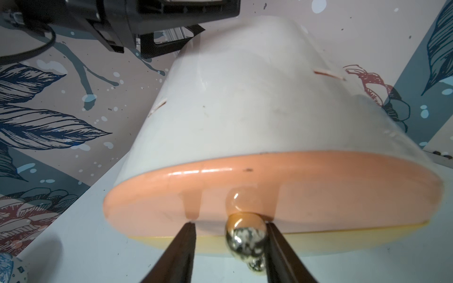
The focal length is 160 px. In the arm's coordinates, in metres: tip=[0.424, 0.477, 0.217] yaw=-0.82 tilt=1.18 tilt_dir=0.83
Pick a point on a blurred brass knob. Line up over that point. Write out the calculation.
Blurred brass knob: pixel (245, 236)
Spot straight below the gripper: (228, 230)
Gap right in the image ≈ 0.012 m
Gap up in the image ≈ -0.007 m
Image right, in the arm's axes = (cos(yaw), sin(yaw)) = (cos(-0.82), sin(-0.82)) = (0.682, -0.731)
Image up, in the arm's axes = (-sin(yaw), cos(yaw)) = (0.731, 0.682)
Move = gap right × image right + gap up × image up = 0.012 × (0.682, -0.731) + (-0.007) × (0.731, 0.682) = (0.003, -0.014) m
Goal = tip + move = (0.424, 0.477) + (0.003, -0.014) = (0.427, 0.463) m
Length of the move = √(0.003² + (-0.014)²) = 0.014 m
Already lined up (within 0.02 m)? 0.014 < 0.02, so yes
